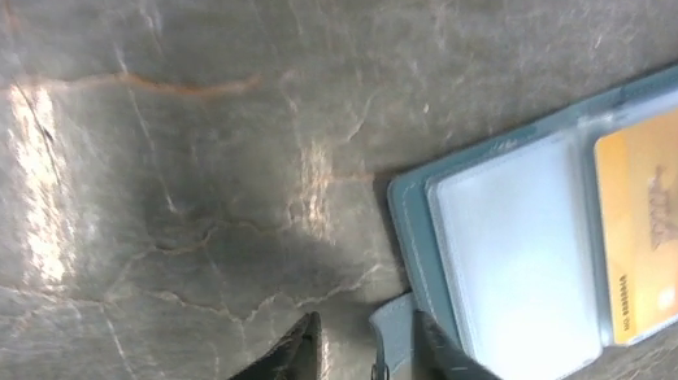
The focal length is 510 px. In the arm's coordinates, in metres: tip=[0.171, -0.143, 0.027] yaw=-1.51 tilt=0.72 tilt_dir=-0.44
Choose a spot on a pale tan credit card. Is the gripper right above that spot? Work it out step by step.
Pale tan credit card: at (653, 162)
Spot straight below the gripper: (340, 307)
Gap right in the picture ≈ 0.116 m
Gap up in the picture ≈ 0.045 m
Picture right, in the arm's axes = (cos(yaw), sin(yaw)) = (cos(-1.51), sin(-1.51)) = (0.061, -0.998)
Picture up, in the arm's axes = (-sin(yaw), cos(yaw)) = (0.998, 0.061)
Move = gap right × picture right + gap up × picture up = 0.116 × (0.061, -0.998) + 0.045 × (0.998, 0.061) = (0.052, -0.113) m
Target = tip + move = (0.171, -0.143) + (0.052, -0.113) = (0.223, -0.256) m
Length of the move = √(0.052² + (-0.113)²) = 0.124 m
Lined up (within 0.02 m)? 0.124 ≥ 0.02, so no
